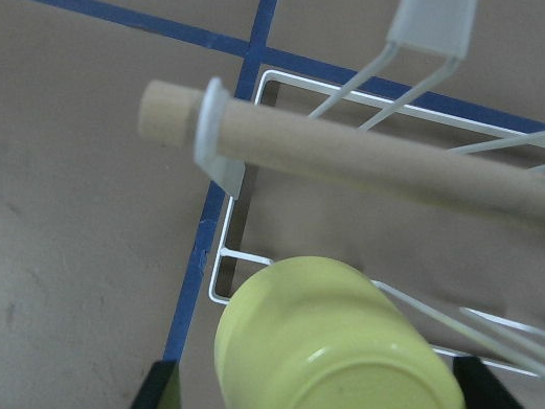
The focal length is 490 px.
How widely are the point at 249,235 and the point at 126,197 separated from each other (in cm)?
7.4

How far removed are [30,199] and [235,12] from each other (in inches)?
6.29

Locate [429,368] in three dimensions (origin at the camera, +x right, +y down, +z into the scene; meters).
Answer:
(0.038, 0.040, 0.119)

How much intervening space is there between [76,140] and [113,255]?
0.227 feet

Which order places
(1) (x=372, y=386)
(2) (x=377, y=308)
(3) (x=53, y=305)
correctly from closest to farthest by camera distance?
(1) (x=372, y=386) → (2) (x=377, y=308) → (3) (x=53, y=305)

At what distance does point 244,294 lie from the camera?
17.7 centimetres

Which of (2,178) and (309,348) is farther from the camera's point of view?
(2,178)

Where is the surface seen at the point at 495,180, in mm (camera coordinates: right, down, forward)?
(48, -5, 104)

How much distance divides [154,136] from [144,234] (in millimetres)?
178

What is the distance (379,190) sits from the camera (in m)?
0.108

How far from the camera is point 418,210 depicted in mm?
279

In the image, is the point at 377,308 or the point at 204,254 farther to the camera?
the point at 204,254

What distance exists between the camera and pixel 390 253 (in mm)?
277

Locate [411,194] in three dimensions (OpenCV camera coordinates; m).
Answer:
(0.030, -0.002, 0.106)

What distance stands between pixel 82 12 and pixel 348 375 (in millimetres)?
261

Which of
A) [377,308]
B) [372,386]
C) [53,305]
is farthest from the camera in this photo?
[53,305]

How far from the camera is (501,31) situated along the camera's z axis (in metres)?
0.286

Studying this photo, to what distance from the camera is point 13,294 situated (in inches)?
10.79

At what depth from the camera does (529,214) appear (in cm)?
10.5

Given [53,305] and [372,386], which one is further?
[53,305]

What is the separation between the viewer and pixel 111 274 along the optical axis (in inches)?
10.84

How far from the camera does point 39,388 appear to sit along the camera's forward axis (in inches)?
10.69

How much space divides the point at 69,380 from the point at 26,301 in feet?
0.163
